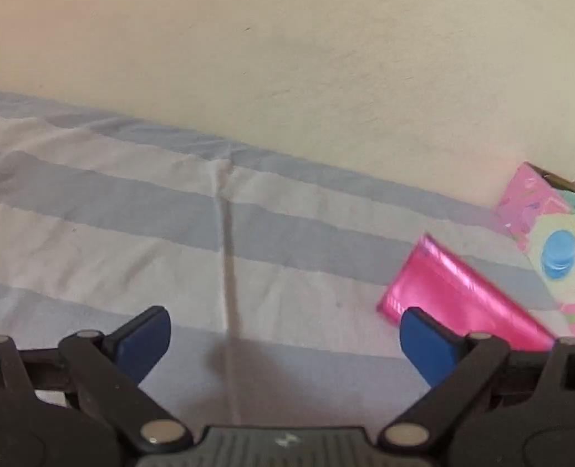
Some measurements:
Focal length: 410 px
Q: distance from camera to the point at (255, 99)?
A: Roughly 36.2 centimeters
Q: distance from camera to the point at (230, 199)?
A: Roughly 28.5 centimeters
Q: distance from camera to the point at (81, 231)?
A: Roughly 21.4 centimeters
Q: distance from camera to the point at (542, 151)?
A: Roughly 41.5 centimeters
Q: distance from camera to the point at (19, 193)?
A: Roughly 21.9 centimeters
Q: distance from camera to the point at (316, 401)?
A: Roughly 17.4 centimeters
